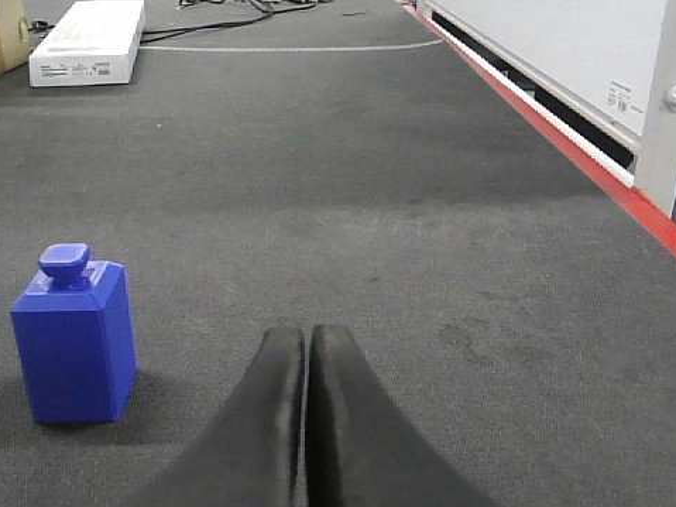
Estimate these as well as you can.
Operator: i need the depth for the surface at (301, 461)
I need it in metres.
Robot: 0.107 m
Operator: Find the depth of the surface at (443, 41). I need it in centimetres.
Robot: 130.3 cm
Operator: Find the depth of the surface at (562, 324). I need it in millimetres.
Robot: 458 mm
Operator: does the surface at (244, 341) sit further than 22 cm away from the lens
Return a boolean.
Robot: true
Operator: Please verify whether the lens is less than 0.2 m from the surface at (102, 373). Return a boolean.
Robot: false
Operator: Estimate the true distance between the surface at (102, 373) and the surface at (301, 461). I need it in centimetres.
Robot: 27.6 cm
